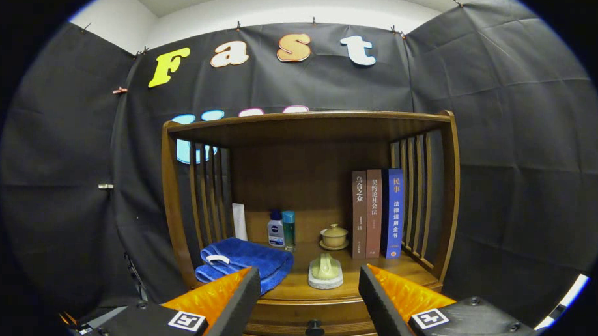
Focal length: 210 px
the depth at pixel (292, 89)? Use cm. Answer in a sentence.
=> The distance between the lens and pixel (292, 89) is 106.8 cm.
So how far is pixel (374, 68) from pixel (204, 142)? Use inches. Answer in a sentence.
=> The 3D distance between pixel (374, 68) and pixel (204, 142) comes to 42.8 in.
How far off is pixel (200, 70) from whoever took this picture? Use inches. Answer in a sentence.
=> Pixel (200, 70) appears at a camera distance of 41.5 in.
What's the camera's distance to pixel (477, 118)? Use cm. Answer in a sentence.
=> The distance between the lens and pixel (477, 118) is 67.8 cm.
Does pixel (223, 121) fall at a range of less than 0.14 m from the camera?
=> no
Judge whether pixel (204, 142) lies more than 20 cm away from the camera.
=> yes
